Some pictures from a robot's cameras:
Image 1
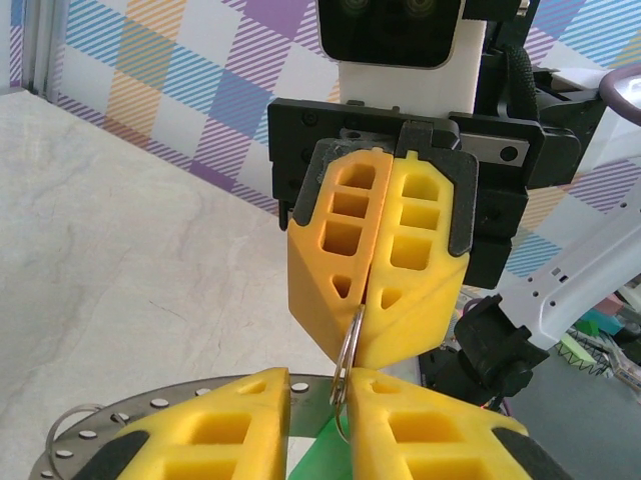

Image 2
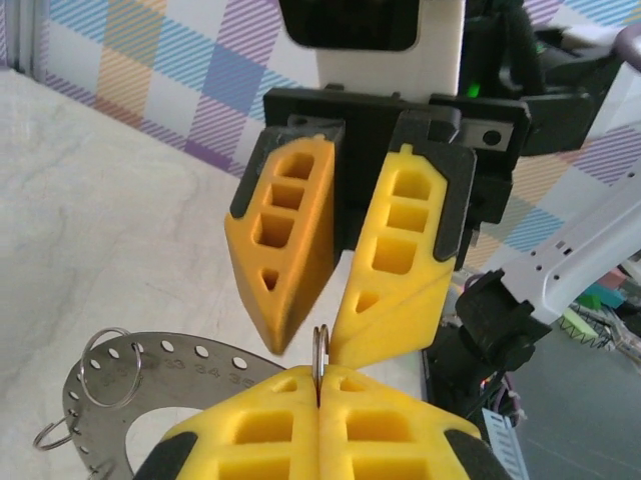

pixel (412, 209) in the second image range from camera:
0.11 m.
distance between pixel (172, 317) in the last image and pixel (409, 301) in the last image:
0.34 m.
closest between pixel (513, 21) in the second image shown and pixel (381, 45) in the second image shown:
Pixel (381, 45) in the second image shown.
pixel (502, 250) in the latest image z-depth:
0.76 m.
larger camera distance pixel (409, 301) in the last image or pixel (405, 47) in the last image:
Pixel (405, 47) in the last image.
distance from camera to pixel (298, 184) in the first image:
0.16 m.
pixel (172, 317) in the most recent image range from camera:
0.39 m.
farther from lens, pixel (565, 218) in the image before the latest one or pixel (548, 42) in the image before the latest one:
Pixel (565, 218) in the image before the latest one.
